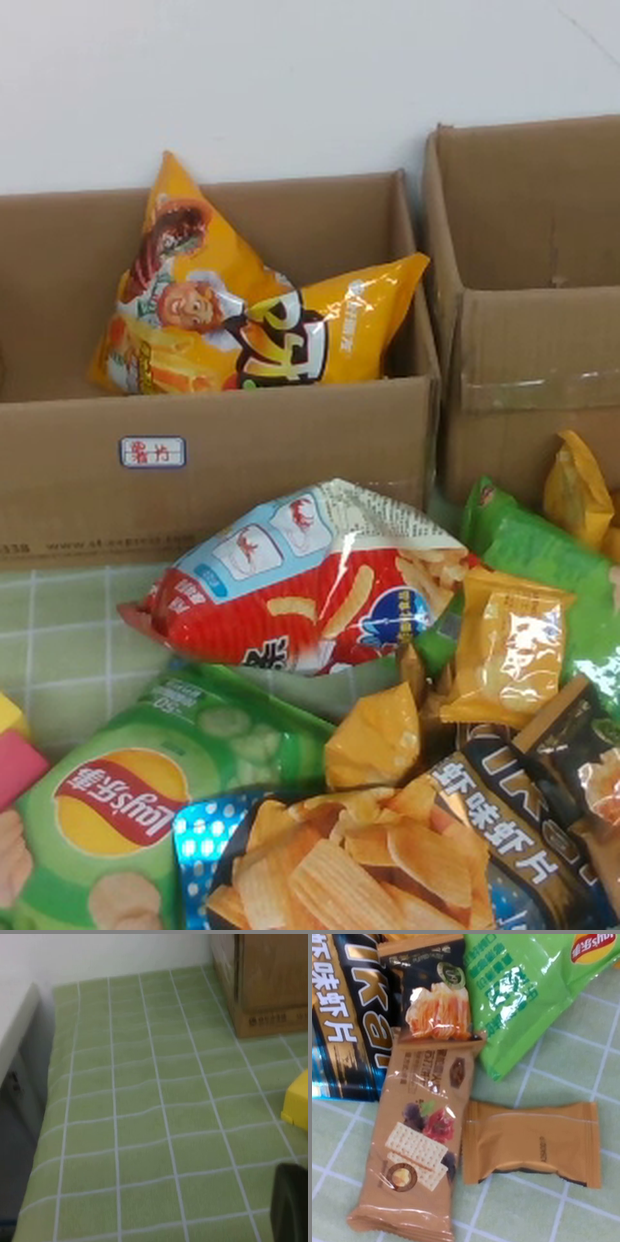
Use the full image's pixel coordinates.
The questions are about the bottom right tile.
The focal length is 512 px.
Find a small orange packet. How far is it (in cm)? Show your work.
Pixel: (529, 1143)
Edges: (462, 1142), (600, 1145)
Size in pixels = √((600 − 462)² + (1145 − 1142)²) = 138 px
True size ≈ 8.5 cm
Distance from the camera = focal length × true size / size in pixels = 512 × 8.5 / 138 = 31.5 cm
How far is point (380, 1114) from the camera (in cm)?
30.6
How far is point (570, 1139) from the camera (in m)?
0.312
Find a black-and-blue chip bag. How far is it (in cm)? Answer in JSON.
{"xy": [326, 1006], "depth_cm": 31.8}
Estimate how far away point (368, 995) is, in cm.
32.8
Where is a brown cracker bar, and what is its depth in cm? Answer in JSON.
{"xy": [417, 1141], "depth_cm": 30.2}
